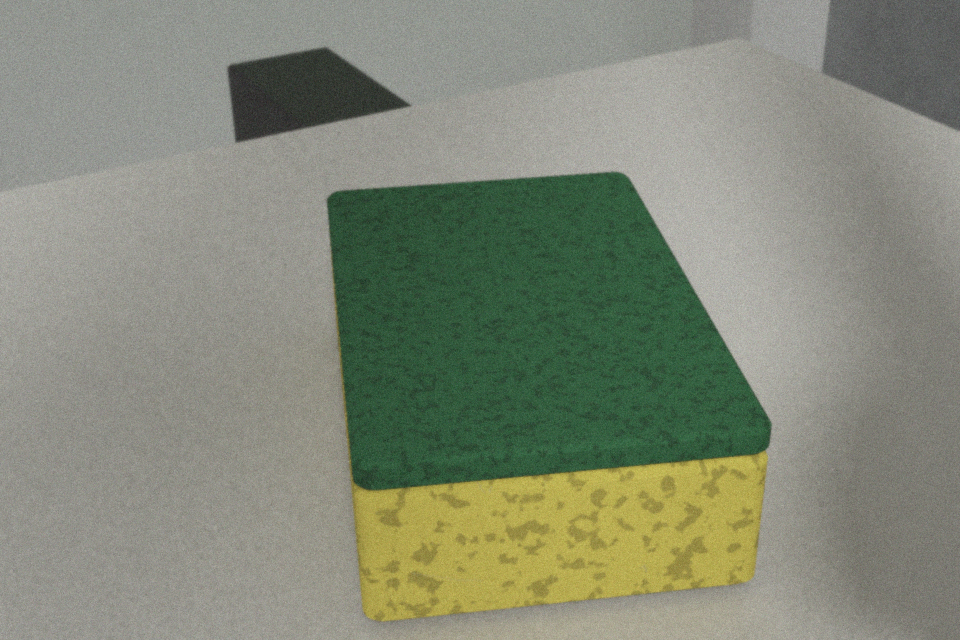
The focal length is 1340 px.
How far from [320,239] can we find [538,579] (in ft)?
0.544

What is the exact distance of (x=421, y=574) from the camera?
23.8 cm

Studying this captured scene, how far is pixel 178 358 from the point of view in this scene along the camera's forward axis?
327 millimetres

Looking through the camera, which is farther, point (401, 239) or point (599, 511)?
point (401, 239)

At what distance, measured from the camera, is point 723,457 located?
0.773 ft

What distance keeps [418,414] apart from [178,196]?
19.7cm

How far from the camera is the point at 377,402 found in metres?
0.242

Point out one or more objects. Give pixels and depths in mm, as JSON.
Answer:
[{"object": "sponge", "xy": [535, 400], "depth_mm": 242}]

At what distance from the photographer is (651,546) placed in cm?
24.3

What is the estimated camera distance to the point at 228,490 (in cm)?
28.0

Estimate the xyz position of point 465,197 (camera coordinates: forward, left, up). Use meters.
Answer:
(0.318, 0.003, 0.029)

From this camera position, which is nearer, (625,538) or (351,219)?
(625,538)

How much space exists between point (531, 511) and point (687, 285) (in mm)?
69

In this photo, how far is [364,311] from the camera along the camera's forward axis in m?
0.271

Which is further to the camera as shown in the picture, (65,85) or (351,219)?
(65,85)

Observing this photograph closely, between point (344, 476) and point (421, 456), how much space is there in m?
0.060

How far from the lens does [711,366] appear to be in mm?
251

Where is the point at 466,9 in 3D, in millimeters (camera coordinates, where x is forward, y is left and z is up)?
(3024, 31, 702)
